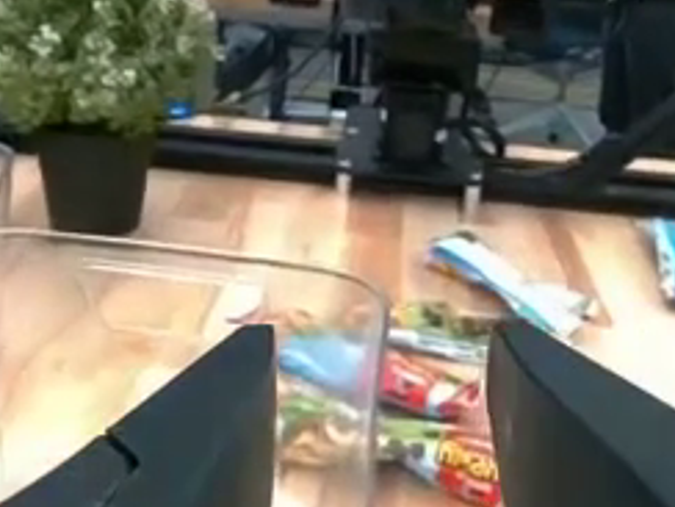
Q: Work out how far the spot at pixel x=662, y=425 is from the camera's viewpoint. (Unit: inches)
A: 3.1
Q: Say how much deeper the spot at pixel x=327, y=245 sits than the spot at pixel x=189, y=353. (Unit: inches)
A: 6.2
Q: Is the separation between the spot at pixel x=145, y=411 and the camera under 1.5 inches? Return a boolean.
A: False
